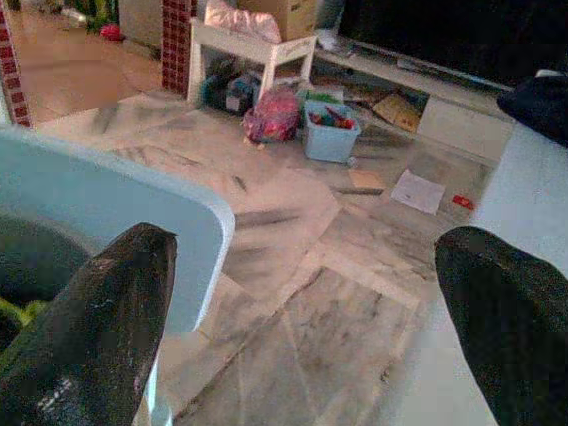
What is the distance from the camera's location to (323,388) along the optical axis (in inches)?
37.46

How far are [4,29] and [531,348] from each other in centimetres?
161.4

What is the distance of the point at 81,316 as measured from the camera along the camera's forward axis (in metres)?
0.061

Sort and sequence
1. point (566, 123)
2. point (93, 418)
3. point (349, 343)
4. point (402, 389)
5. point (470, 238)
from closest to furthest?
point (93, 418)
point (470, 238)
point (402, 389)
point (566, 123)
point (349, 343)

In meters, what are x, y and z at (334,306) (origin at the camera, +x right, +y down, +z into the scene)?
(0.145, 0.270, 1.159)

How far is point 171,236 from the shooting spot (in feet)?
0.326

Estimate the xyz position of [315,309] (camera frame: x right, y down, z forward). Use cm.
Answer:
(8.9, 27.3, 113.6)

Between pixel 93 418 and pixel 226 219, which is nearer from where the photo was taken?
pixel 93 418

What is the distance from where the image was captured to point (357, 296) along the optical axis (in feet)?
3.943

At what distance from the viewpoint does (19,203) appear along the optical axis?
0.436 metres

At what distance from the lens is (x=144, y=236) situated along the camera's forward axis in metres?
0.089

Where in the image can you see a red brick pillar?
(179, 31)

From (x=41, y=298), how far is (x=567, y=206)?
1.598 ft

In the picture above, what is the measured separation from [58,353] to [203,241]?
34.8 cm

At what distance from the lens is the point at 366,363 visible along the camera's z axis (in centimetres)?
102.6

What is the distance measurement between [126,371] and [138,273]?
0.018 metres

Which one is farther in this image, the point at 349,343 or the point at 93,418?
the point at 349,343

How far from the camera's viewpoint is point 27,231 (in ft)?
1.335
